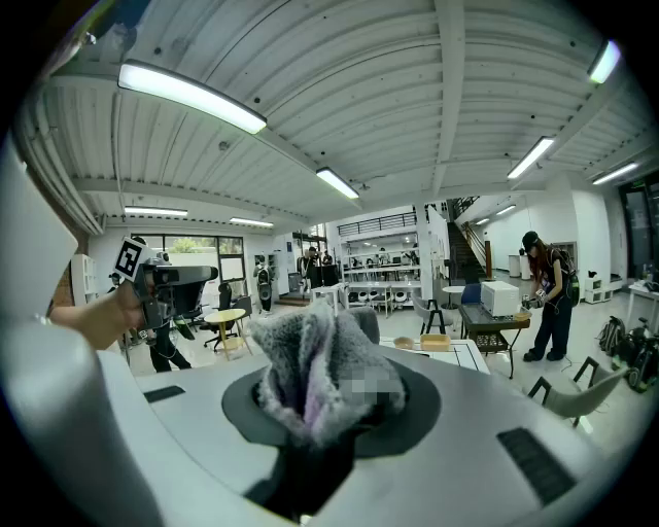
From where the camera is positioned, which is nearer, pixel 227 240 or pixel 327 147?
pixel 327 147

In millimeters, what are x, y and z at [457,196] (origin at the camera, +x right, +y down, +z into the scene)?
(3137, -1766, 3088)

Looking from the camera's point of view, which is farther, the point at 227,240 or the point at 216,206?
the point at 227,240

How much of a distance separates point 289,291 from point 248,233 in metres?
2.796

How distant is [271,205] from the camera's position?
3.746 meters

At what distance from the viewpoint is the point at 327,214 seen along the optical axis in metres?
4.896

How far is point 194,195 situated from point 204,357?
296.3 cm

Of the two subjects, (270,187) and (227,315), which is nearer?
(227,315)

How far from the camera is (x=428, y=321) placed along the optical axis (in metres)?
1.719

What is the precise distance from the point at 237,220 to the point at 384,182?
3.553m

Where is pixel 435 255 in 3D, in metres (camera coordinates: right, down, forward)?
(4.488, -0.468, 6.102)

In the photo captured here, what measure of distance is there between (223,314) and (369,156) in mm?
3418

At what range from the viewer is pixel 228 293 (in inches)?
103.07

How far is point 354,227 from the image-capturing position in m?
6.945

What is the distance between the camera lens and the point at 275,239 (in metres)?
6.031

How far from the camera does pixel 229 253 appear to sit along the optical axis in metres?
4.819

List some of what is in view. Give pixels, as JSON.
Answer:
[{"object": "fluffy grey cloth", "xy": [318, 370]}]

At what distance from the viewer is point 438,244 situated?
5.831 m
